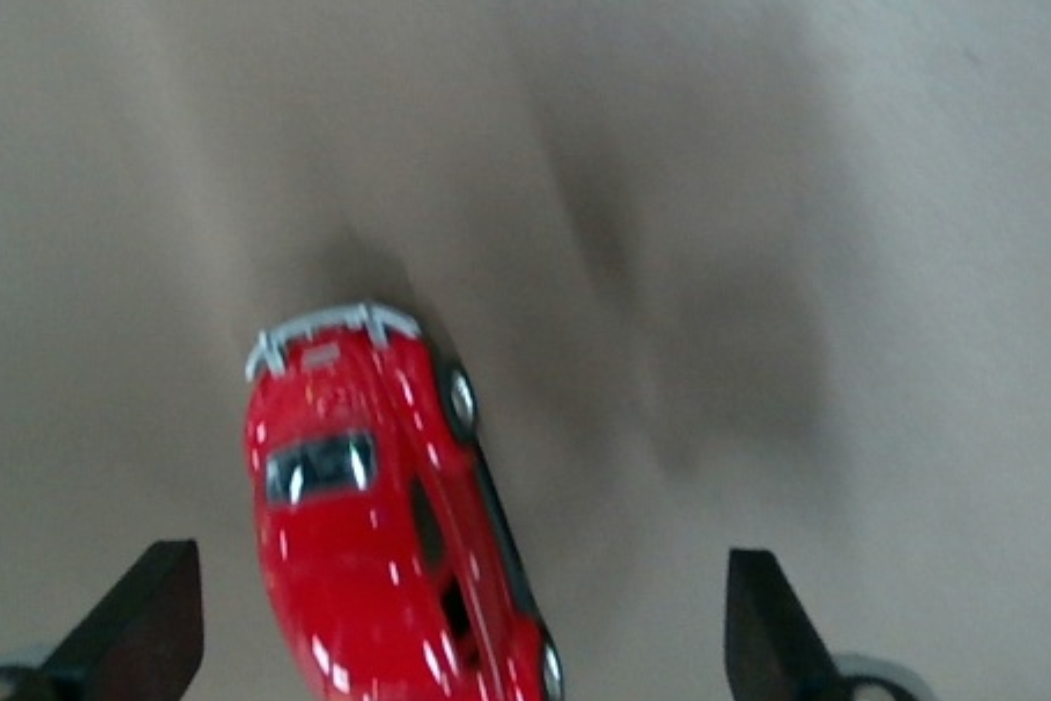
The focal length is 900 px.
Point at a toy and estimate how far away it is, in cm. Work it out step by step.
Position in the image: (394, 574)
Edges: (269, 596), (505, 520)
Size in the image = sqrt((505 - 269)^2 + (596 - 520)^2) = 248 px
Actual size ≈ 5.2 cm
Depth = focal length * actual size / size in the image = 900 * 5.2 / 248 = 18.9 cm
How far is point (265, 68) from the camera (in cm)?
18.5
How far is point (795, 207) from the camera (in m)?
0.175
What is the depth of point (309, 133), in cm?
18.7
